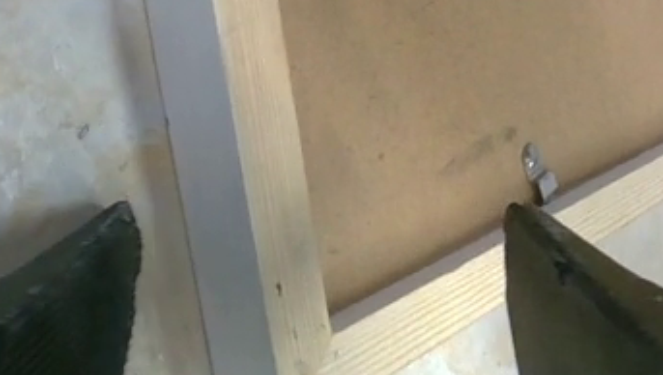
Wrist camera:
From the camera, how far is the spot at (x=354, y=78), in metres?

The camera is 0.181 m from the spot at (x=354, y=78).

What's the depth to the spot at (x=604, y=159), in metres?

Estimated at 0.262 m.

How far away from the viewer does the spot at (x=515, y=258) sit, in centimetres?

About 14.0 cm from the camera.

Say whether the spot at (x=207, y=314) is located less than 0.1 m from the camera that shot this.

No.

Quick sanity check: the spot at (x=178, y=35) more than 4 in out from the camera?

Yes.

